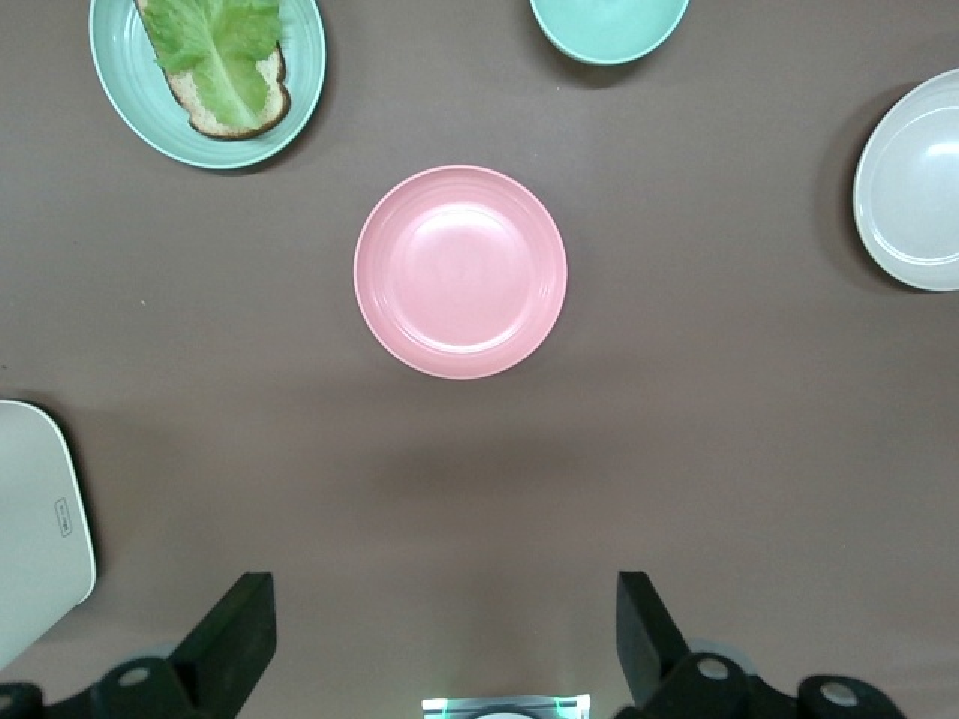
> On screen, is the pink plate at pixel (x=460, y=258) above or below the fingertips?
In the frame, the pink plate at pixel (x=460, y=258) is above the fingertips.
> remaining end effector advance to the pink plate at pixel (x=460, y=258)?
Looks like 40.3 centimetres.
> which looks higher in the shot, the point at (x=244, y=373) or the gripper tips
The point at (x=244, y=373) is higher in the shot.
